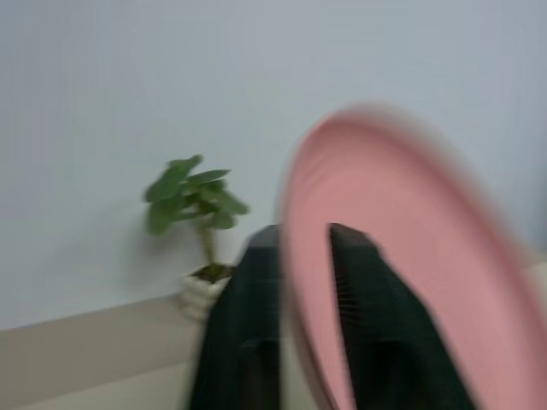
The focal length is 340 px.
- depth of point column 528, row 31 (m): 0.822
- point column 495, row 330–point column 408, row 181 distance (m): 0.095
- distant one of point column 401, row 169, point column 455, row 79: point column 455, row 79
- point column 408, row 181 depth from viewpoint (m): 0.192
- farther target (point column 262, row 257, point column 422, row 165): point column 422, row 165
